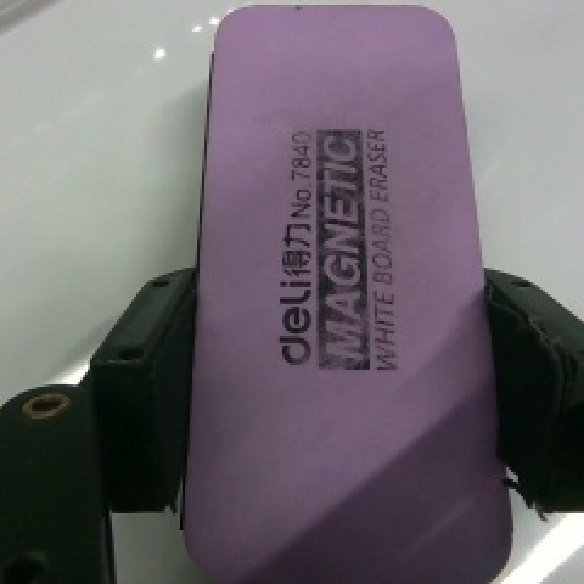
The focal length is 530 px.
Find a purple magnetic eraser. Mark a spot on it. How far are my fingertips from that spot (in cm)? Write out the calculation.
Where the fingertips would meet: pixel (329, 327), depth ≈ 11.4 cm
Purple magnetic eraser: pixel (344, 490), depth ≈ 7.7 cm
Ahead = object depth - fingertip depth = 7.7 - 11.4 = -3.7 cm
Right of the fingertips ≈ -0.1 cm
Down from the fingertips ≈ 2.1 cm
Straight-line distance = √(ahead² + right² + down²) = √((-3.7)² + (-0.1)² + 2.1²) = 4.3 cm
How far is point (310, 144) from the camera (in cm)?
9.4
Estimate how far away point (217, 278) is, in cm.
8.6
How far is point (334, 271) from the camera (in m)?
0.086
